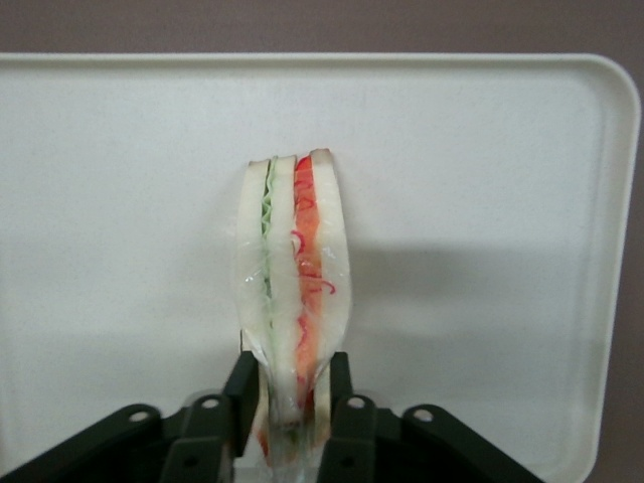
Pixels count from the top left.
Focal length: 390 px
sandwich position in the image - (x=292, y=292)
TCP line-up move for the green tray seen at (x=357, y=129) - Not in view
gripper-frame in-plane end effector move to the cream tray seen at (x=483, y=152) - Right 102 mm; up 95 mm
